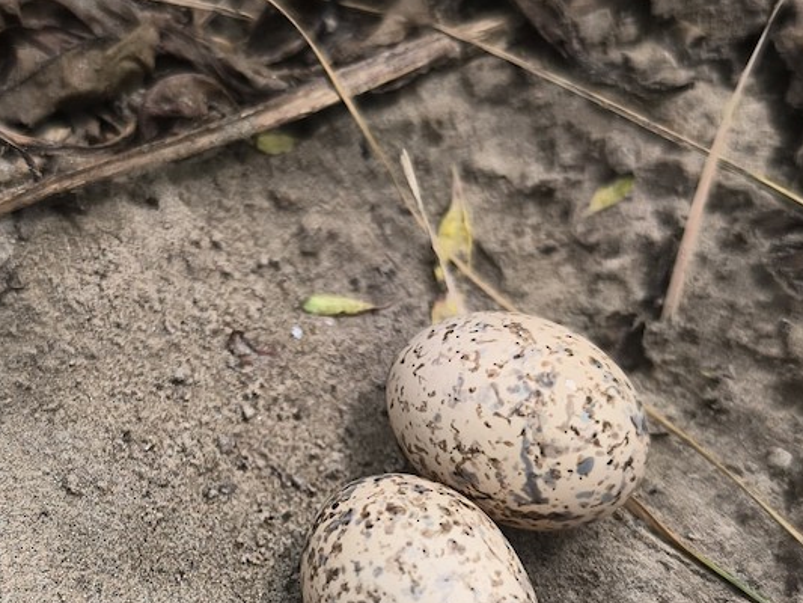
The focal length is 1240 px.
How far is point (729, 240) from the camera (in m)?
0.17
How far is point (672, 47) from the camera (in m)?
0.18
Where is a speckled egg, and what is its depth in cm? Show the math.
Location: (519, 419)
Opposite edges: (393, 365), (642, 474)
Apparent size = sqrt((642 - 393)^2 + (474 - 365)^2) = 272 px
Physical size: about 3.2 cm
Depth = focal length * physical size / apparent size = 1240 * 3.2 / 272 = 14.6 cm
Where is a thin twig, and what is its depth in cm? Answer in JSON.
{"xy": [622, 112], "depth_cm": 17.2}
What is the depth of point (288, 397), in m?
0.16
